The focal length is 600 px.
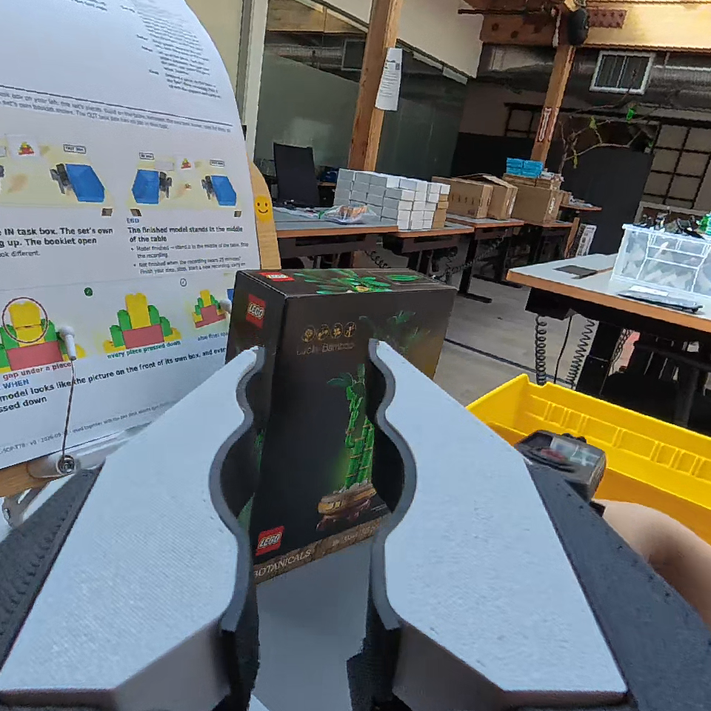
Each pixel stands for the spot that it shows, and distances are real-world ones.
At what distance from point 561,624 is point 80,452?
37.7 centimetres

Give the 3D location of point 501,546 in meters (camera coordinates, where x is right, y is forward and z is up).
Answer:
(0.020, 0.080, -0.026)

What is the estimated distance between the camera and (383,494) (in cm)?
10.6

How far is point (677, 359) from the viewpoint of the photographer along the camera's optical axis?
1.81 meters

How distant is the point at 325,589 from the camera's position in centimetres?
50.8

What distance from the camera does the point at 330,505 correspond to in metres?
0.53

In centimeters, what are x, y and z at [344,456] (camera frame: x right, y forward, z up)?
(-1.1, 50.8, -9.1)

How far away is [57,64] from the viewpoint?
0.41 meters

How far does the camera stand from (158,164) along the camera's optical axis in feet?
1.54

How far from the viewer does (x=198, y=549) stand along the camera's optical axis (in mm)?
77

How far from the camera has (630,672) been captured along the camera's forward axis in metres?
0.06

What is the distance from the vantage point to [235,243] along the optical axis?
536 mm

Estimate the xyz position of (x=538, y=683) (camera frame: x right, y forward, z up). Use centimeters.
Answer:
(2.0, 6.2, -3.6)
